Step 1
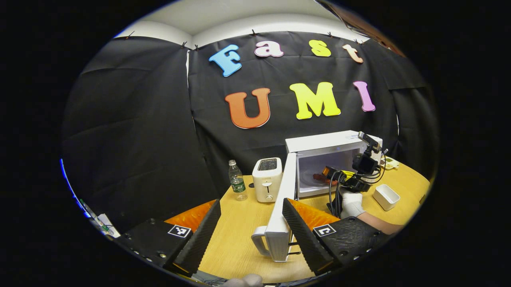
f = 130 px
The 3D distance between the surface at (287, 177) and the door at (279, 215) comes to 0.122 metres.
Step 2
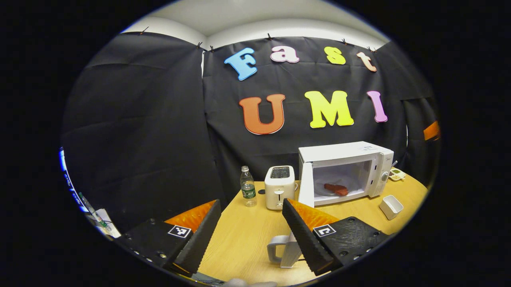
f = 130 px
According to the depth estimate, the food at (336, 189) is 0.438 metres from the camera.
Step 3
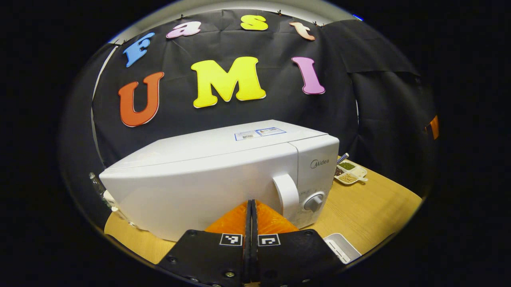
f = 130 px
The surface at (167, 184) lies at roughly 0.115 metres from the camera.
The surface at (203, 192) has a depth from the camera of 0.127 metres.
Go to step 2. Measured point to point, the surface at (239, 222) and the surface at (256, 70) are 1.035 metres apart.
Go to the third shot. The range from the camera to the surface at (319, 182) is 0.162 metres.
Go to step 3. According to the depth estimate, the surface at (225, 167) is 0.124 metres from the camera.
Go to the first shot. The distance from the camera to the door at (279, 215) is 0.140 metres.
